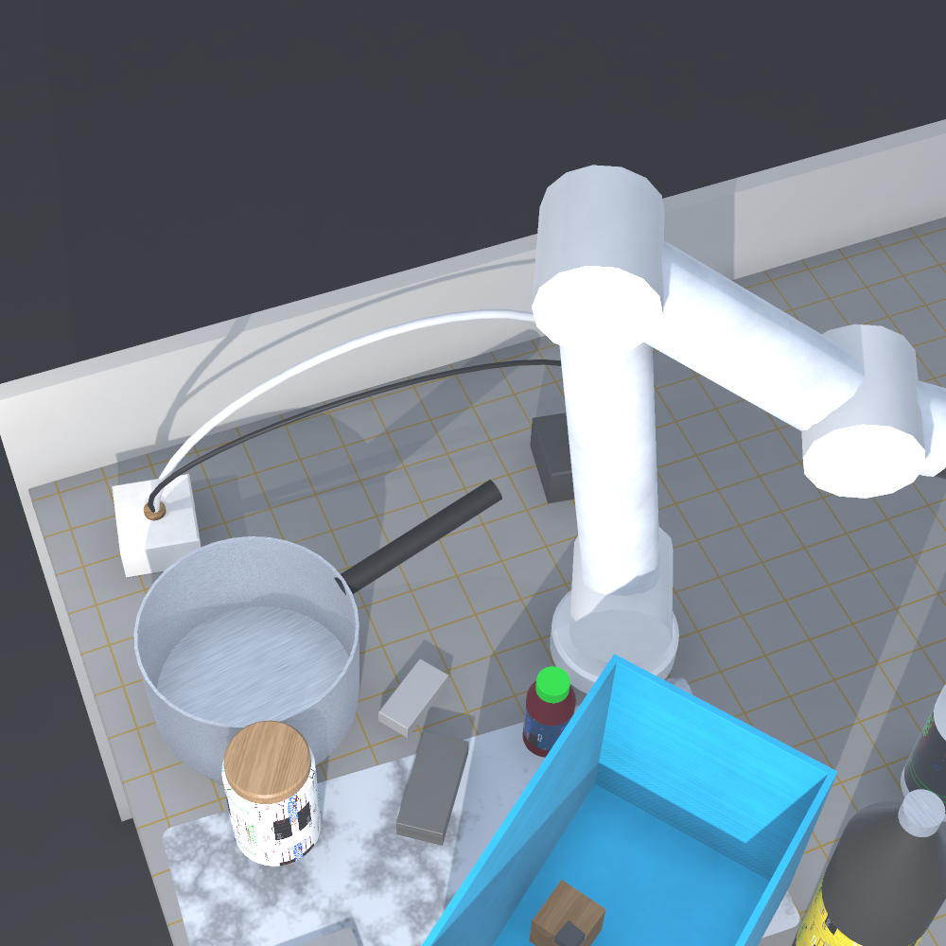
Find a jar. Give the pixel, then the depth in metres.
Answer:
(271, 793), 1.415 metres

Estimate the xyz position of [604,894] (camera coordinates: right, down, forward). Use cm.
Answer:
(11.6, 37.0, 150.8)

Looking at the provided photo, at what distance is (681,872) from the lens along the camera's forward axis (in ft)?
4.99

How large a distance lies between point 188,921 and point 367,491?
485mm

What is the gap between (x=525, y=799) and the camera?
4.341 feet

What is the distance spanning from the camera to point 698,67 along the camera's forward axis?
11.030 ft

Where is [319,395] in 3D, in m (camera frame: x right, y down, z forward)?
(-0.164, -0.082, 1.830)

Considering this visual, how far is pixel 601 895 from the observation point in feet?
4.95

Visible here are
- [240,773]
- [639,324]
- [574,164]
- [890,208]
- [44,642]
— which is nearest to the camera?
[639,324]

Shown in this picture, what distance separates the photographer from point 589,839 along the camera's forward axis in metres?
1.54

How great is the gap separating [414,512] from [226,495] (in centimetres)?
19.4

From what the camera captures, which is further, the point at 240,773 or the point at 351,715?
the point at 351,715

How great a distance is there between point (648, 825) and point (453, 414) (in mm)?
507

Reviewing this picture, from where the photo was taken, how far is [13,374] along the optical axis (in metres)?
2.85

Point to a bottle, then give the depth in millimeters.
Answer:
[882,877], 1259 millimeters

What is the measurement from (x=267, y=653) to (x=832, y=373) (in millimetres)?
638

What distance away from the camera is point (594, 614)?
152.7 cm

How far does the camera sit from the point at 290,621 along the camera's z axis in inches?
65.68
